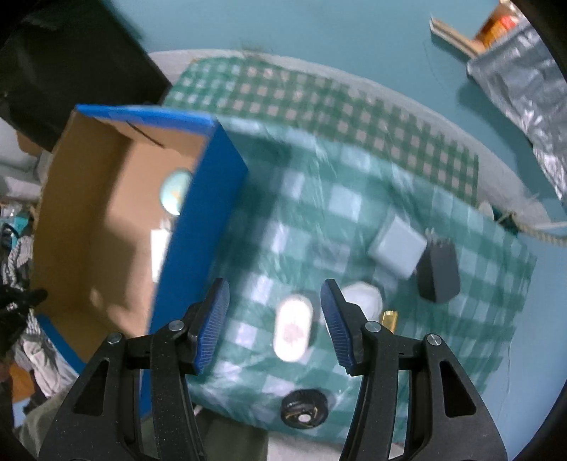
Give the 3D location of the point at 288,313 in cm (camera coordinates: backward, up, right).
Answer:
(-20.1, -8.1, 1.4)

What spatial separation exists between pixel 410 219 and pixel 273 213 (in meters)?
0.16

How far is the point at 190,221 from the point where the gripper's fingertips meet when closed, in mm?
77

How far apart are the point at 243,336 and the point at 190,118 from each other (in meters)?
0.23

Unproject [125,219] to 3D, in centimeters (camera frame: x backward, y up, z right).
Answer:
(-25.2, 1.3, -20.6)

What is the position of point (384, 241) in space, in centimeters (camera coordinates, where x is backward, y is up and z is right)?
(-19.5, -1.2, 10.8)

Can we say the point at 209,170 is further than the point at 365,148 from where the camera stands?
No

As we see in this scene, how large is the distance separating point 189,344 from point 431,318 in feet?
0.91

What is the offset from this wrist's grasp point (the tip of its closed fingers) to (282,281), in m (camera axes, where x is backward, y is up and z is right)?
(-0.100, -0.019, 0.007)

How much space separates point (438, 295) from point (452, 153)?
24.79 inches

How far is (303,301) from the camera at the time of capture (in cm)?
20.5

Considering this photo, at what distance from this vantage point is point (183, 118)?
0.441ft

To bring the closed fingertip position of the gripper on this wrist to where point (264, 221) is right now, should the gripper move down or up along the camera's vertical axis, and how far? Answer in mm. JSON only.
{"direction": "up", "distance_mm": 45}

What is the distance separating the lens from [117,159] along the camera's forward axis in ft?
0.85

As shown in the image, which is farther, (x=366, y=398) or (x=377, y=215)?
(x=377, y=215)

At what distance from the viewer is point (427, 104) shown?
18.43 inches

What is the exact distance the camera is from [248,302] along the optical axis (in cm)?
23.1

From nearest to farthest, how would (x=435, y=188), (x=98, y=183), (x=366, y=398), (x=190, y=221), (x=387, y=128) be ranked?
(x=366, y=398) < (x=190, y=221) < (x=435, y=188) < (x=98, y=183) < (x=387, y=128)

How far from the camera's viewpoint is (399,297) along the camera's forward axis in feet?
0.70

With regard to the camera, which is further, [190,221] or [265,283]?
[265,283]

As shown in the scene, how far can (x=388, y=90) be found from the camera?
508 millimetres

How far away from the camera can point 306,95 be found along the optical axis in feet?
1.88

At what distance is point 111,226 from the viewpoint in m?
0.25

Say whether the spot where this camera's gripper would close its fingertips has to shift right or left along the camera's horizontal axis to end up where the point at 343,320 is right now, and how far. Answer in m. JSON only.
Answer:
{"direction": "right", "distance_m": 0.028}

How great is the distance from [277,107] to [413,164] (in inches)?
17.78

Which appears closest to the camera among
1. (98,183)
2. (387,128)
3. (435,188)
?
(435,188)

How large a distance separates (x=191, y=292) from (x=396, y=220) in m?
0.22
